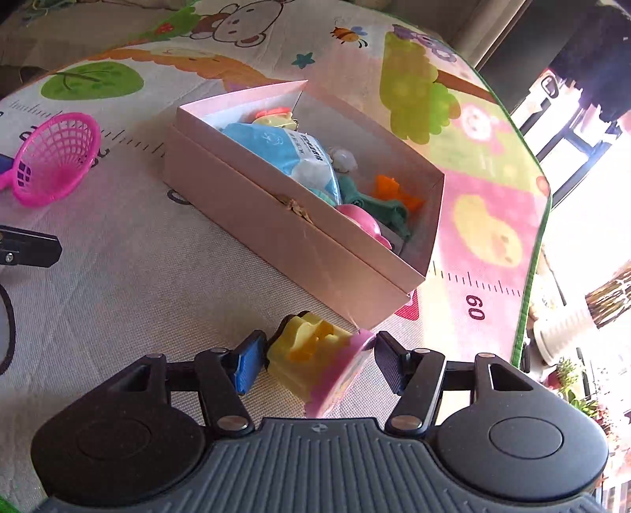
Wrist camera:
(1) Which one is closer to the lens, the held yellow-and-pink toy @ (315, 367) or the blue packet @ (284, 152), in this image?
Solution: held yellow-and-pink toy
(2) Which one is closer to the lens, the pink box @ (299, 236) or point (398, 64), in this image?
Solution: pink box @ (299, 236)
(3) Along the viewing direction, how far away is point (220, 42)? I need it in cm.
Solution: 50.0
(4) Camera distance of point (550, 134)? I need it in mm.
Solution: 2239
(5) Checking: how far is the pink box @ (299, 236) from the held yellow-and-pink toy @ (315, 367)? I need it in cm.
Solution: 8.4
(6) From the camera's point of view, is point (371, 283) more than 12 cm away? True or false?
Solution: true
